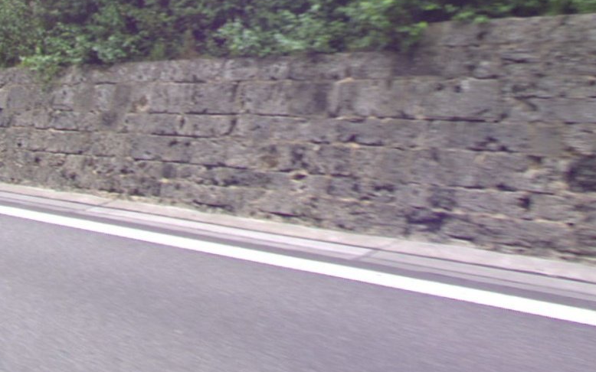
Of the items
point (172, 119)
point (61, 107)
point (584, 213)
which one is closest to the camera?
point (584, 213)

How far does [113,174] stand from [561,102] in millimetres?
5538

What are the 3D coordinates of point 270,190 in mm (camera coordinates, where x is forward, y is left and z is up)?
(8096, 300, -44)

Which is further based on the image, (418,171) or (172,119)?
(172,119)

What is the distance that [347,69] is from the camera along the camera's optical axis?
7.76 metres

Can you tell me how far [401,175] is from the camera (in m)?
7.20

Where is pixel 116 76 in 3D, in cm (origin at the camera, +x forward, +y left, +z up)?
(997, 243, 140)

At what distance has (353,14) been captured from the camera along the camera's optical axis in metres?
7.99

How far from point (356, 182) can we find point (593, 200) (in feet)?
7.17

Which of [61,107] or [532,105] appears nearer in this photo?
[532,105]

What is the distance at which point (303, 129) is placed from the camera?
313 inches

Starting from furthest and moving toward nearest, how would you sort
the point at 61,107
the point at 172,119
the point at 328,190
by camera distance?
the point at 61,107, the point at 172,119, the point at 328,190

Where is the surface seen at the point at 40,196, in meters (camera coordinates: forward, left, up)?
(10.14, 3.47, -0.14)

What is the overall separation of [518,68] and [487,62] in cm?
34

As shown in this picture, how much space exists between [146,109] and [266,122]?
77.3 inches

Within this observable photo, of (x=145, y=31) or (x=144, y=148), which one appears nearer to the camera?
(x=144, y=148)

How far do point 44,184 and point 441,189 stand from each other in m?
6.00

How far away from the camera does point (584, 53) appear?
648cm

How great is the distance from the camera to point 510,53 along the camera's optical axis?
22.3 feet

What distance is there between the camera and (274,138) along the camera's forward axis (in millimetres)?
8254

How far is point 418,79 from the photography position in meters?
7.32

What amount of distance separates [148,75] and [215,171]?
183 cm

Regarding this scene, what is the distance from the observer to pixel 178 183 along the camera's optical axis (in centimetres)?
892
